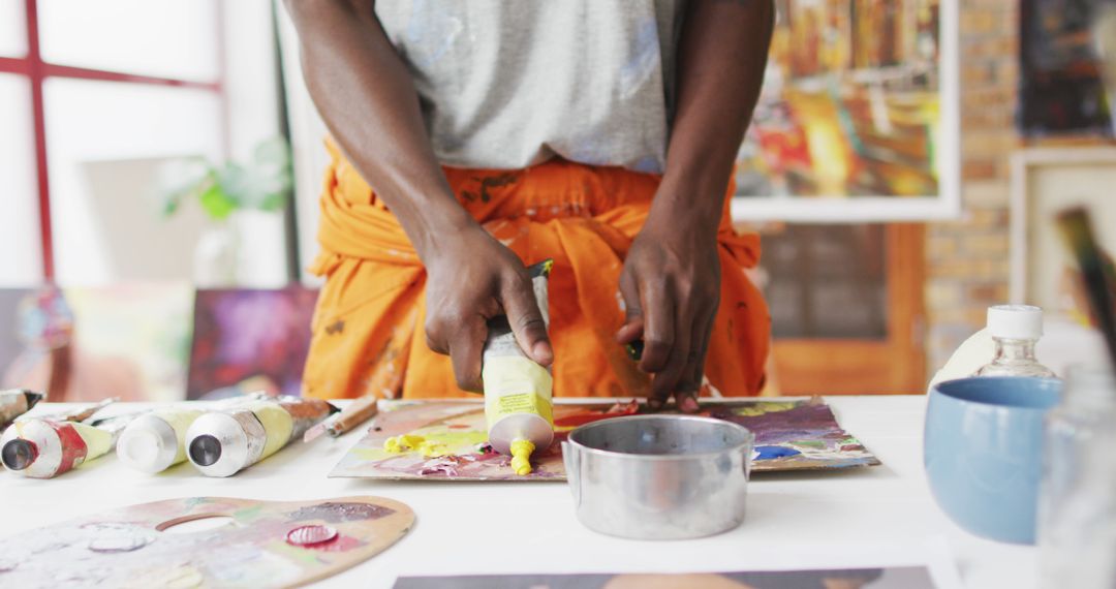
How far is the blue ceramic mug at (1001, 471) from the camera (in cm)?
47.9
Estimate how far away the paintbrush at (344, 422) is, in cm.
79.6
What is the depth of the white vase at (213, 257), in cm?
290.4
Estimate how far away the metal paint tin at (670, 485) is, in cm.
51.3
